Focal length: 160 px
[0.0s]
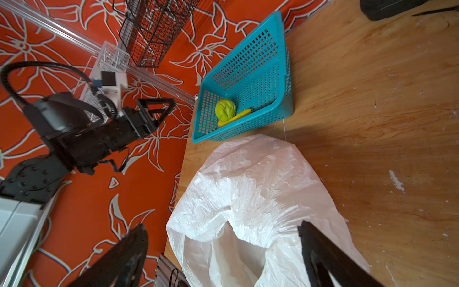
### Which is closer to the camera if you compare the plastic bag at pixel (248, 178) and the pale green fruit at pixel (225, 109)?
the plastic bag

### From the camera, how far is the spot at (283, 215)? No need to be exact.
191 mm

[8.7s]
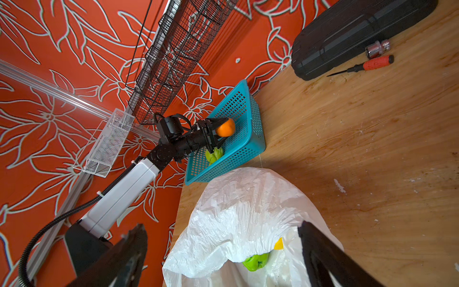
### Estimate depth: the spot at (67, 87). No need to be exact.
727 mm

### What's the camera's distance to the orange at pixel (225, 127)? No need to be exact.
534 mm

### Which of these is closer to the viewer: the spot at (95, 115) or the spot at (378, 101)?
the spot at (378, 101)

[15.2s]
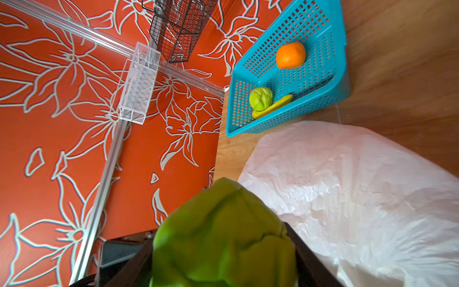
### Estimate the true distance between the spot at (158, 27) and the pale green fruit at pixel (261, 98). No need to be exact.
420 mm

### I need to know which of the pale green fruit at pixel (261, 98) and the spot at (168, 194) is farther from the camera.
the spot at (168, 194)

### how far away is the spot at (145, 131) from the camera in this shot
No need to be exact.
699 mm

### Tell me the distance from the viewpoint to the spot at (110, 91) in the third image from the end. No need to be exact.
334 mm

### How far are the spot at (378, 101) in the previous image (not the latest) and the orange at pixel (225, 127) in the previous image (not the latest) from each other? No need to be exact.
370 mm

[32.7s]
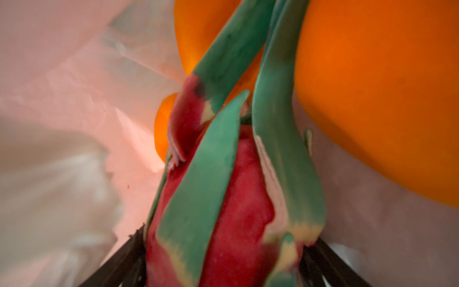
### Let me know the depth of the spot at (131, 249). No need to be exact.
73 mm

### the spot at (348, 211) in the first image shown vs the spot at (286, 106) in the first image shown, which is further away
the spot at (286, 106) in the first image shown

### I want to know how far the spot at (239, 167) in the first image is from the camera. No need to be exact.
299 mm

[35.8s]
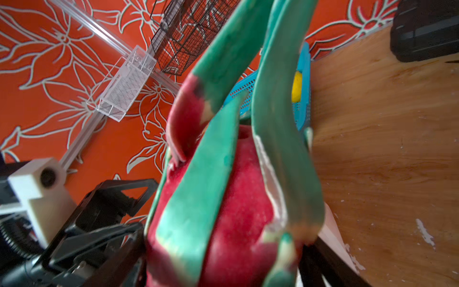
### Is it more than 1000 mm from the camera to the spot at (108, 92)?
no

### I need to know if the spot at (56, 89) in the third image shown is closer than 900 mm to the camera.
yes

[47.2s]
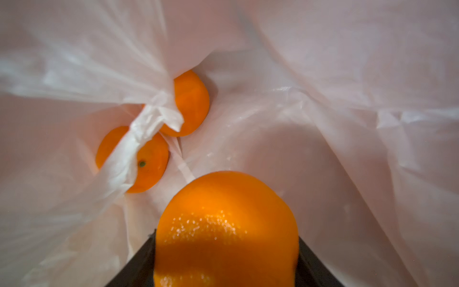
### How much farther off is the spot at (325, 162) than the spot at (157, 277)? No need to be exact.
73 mm

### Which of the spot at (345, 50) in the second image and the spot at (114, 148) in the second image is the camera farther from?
the spot at (114, 148) in the second image

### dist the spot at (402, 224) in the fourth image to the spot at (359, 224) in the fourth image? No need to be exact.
15 mm

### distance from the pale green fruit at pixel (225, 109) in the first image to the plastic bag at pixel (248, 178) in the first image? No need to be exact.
321 mm

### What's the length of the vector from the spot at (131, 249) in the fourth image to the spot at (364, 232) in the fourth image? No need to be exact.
107 mm

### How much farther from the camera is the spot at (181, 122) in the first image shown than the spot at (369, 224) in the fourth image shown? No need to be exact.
818 mm

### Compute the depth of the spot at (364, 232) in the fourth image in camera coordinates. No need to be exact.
74 mm

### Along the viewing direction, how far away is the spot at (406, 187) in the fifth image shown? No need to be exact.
235 mm

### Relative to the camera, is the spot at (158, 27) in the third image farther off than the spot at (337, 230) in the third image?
yes

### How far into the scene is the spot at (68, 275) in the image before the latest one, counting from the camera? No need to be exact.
159 mm

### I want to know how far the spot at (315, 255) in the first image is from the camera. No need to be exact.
79 mm

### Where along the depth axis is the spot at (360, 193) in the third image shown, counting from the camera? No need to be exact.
180 mm

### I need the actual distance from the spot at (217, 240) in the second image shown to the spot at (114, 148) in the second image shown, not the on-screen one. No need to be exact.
582 mm

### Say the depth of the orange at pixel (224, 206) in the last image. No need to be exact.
67 mm

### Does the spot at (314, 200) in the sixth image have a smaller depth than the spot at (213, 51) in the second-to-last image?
no

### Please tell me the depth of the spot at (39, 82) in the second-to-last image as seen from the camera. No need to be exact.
545 mm

